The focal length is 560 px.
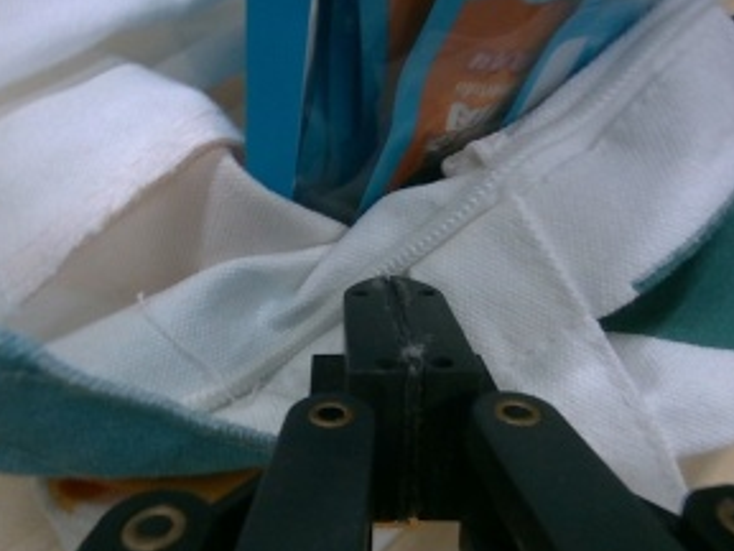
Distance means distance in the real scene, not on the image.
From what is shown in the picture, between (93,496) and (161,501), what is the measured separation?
0.159ft

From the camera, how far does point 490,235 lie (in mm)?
121

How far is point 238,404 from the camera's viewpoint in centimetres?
11.0

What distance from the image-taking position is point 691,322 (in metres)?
0.148

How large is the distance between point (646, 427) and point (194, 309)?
3.57 inches

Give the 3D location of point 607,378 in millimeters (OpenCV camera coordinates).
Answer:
(46, 20, 108)

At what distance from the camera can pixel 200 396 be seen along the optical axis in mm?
106

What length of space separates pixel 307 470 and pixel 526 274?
0.233 ft

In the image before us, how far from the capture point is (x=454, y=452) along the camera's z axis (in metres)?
0.080

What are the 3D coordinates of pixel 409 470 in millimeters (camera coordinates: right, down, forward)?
(6, 29, 81)

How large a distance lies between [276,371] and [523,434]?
6.0cm

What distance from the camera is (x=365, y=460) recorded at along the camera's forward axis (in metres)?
0.063

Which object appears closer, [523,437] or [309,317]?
[523,437]

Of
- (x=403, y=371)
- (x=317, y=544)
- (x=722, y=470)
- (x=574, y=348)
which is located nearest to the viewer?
(x=317, y=544)

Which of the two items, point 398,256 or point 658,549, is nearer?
point 658,549

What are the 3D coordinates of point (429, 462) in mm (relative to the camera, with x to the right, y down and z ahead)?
(9, 27, 80)

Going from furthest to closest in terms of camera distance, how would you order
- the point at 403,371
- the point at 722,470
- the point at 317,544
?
the point at 722,470 → the point at 403,371 → the point at 317,544

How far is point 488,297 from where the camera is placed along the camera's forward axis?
0.118 meters

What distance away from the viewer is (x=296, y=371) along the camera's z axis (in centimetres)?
11.3

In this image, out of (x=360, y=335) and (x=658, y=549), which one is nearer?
(x=658, y=549)

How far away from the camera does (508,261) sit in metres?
0.118

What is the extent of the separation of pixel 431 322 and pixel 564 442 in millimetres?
31

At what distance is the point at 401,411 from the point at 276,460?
0.022 m
